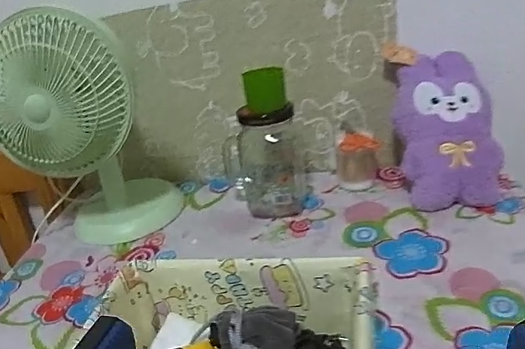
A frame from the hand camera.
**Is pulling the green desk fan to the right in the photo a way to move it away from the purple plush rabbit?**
no

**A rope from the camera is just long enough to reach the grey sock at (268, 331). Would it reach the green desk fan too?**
no

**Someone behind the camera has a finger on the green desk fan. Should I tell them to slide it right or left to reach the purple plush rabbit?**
right

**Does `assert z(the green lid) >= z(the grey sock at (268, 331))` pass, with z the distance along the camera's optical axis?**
yes

